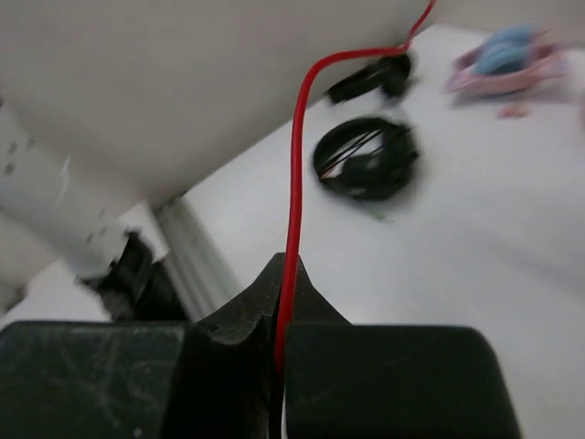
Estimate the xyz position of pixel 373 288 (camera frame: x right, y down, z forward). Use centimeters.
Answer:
(8.9, 8.8, 44.1)

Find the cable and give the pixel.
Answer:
(294,183)

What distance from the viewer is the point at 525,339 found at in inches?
13.75

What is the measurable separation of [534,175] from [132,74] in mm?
646

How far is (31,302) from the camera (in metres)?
0.65

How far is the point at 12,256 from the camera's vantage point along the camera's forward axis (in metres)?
0.66

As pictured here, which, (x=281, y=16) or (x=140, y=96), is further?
(x=281, y=16)

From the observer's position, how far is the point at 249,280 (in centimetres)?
51.6

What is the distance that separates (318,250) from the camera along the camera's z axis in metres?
0.51

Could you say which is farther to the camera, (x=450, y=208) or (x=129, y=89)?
(x=129, y=89)

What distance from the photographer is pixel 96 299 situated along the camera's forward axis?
0.60 meters

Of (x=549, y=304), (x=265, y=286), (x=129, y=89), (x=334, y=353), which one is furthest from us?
(x=129, y=89)

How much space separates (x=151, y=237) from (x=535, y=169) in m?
0.61

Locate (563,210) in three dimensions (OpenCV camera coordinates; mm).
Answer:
(311, -7, 420)

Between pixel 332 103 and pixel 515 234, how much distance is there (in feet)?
1.46

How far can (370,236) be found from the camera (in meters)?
0.49

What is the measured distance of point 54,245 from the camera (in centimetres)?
36.6

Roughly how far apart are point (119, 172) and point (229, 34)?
13.22 inches
